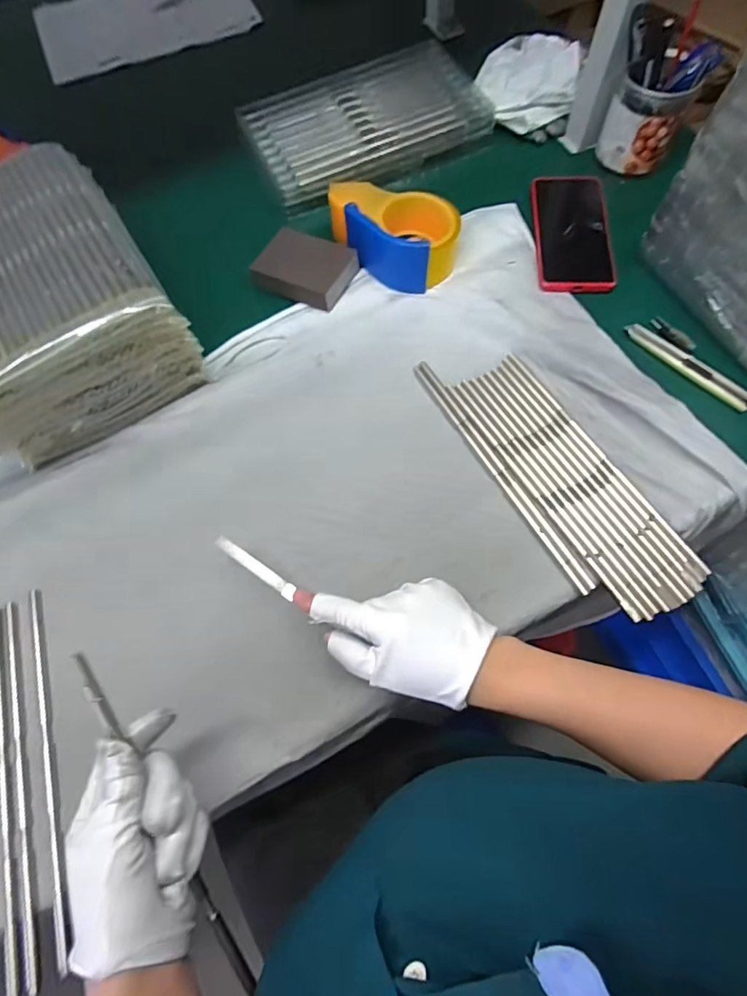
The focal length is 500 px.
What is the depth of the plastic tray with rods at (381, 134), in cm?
60.8
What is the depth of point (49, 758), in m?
0.369
